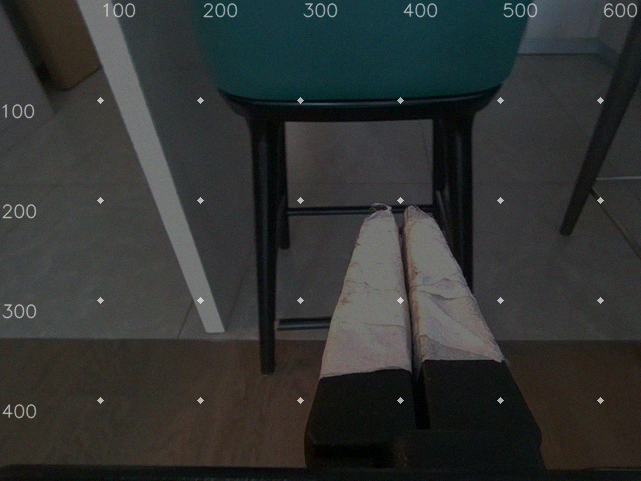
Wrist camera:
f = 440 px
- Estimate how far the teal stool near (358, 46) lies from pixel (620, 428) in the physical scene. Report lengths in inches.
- The distance is about 30.7 inches.
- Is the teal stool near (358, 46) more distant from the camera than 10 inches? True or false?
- true
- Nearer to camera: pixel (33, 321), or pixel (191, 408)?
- Pixel (191, 408), it seems.
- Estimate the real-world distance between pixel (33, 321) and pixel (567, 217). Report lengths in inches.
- I'd say 52.1 inches.
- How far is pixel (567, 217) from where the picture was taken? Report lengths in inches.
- Close to 42.7 inches.
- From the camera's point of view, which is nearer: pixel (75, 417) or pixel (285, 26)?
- The nearer one is pixel (285, 26).
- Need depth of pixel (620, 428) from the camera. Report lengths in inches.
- 28.3 inches from the camera.
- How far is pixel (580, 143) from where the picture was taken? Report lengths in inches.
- It's about 58.4 inches away.
